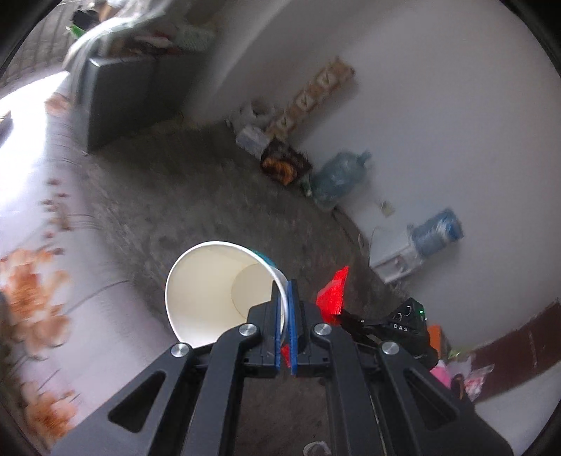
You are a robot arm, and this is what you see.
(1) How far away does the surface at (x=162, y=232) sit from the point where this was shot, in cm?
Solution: Around 69.0cm
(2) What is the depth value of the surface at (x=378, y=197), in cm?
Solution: Around 148.2cm
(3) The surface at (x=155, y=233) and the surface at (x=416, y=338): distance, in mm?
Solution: Around 776mm
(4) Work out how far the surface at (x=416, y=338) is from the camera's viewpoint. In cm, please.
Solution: Around 19.8cm
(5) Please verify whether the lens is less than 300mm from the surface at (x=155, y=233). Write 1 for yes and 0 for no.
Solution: 0
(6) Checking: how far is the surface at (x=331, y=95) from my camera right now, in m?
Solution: Around 1.191m
